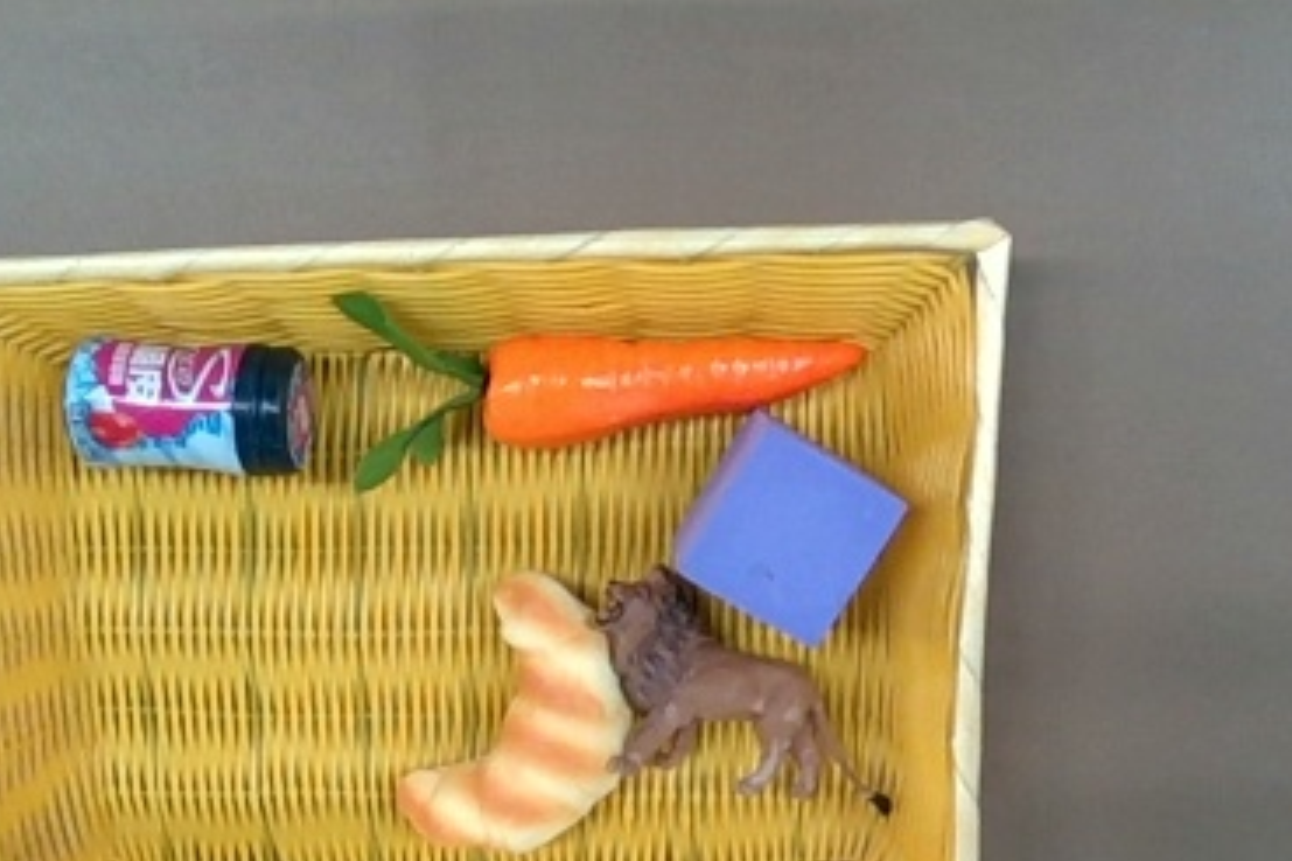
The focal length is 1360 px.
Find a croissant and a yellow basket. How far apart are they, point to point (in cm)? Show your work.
Croissant: pixel (512, 799), depth ≈ 52.9 cm
Yellow basket: pixel (194, 670), depth ≈ 55.2 cm
Gap across the image ≈ 14.2 cm
Depth gap = 55.2 - 52.9 = 2.3 cm
Straight-line distance = √(gap across the image² + depth gap²) = √(14.2² + 2.3²) = 14.4 cm
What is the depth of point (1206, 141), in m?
0.508
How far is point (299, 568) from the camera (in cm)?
54.3
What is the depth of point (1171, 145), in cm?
50.8
